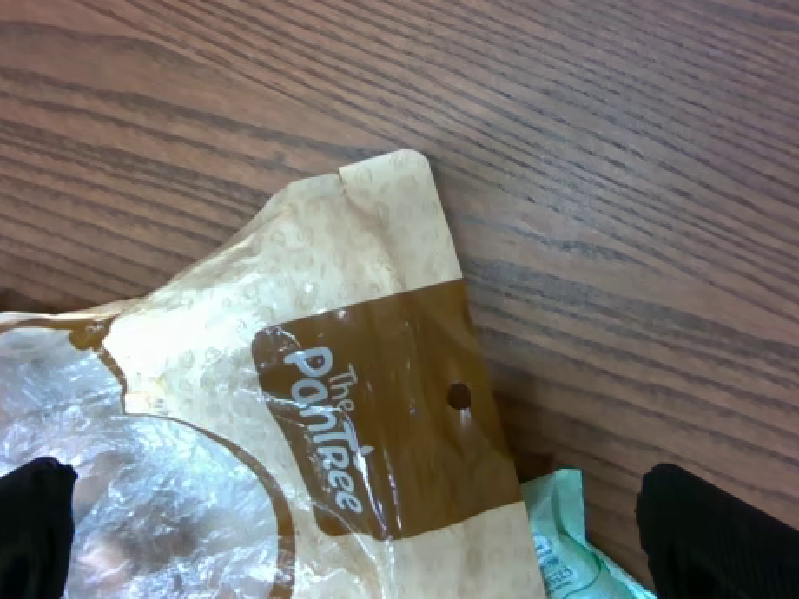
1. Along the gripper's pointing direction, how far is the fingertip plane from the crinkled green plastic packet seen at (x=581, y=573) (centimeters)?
That'd be 5.1 centimeters.
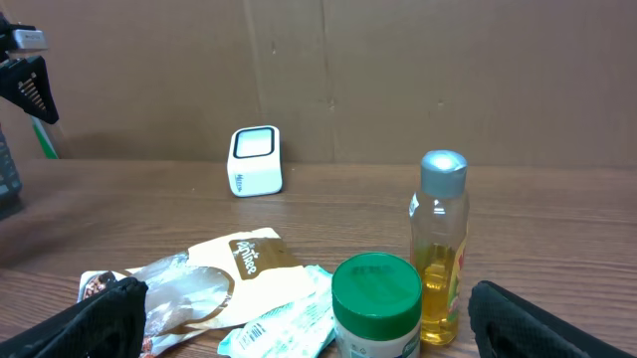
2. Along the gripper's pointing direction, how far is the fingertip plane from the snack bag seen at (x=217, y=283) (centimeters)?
That'd be 17.6 centimeters.
